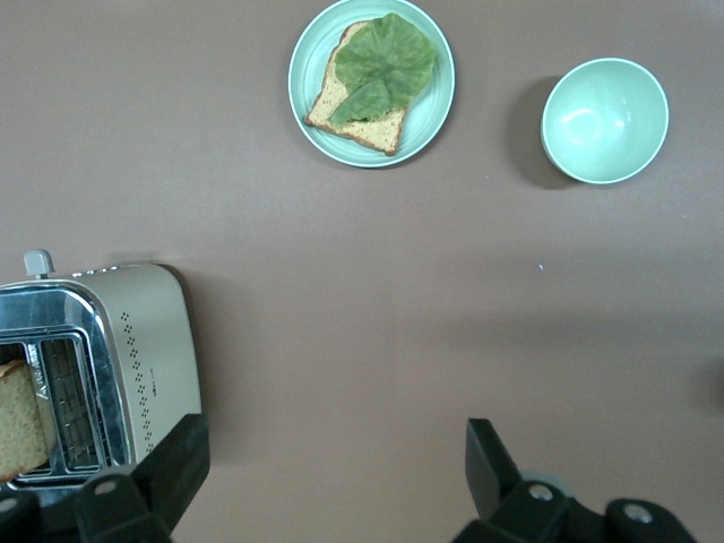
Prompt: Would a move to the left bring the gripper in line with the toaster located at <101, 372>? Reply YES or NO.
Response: YES.

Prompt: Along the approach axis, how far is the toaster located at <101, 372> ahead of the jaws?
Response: 10.1 in in the pointing direction.

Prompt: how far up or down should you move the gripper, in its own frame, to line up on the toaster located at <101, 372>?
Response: It's 2.2 in down in the gripper's frame.

